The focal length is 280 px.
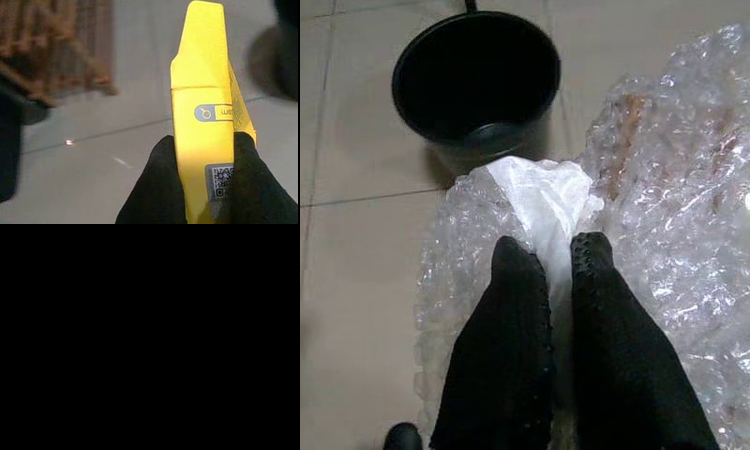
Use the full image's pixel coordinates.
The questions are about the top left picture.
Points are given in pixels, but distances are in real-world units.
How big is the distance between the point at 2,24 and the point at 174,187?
30.91 inches

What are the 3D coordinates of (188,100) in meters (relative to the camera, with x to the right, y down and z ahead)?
(0.012, -0.004, 0.088)

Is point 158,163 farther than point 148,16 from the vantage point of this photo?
No

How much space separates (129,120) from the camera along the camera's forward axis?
85.0 centimetres

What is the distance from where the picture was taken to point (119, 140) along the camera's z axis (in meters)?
0.832

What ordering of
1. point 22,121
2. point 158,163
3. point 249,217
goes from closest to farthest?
point 249,217
point 158,163
point 22,121

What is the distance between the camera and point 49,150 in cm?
90.0

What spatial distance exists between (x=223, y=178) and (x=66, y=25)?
65.8cm

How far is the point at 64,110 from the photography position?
94.0 centimetres

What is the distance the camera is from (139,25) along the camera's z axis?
0.980 m

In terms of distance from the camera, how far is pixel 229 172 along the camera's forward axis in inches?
2.99

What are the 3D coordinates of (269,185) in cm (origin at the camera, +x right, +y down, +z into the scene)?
(3.0, 1.8, 6.6)

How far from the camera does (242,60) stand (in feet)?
2.730

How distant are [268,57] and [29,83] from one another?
70.4 cm

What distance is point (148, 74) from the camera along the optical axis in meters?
0.893

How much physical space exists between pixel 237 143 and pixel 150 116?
2.464 ft

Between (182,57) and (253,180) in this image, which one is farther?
(182,57)
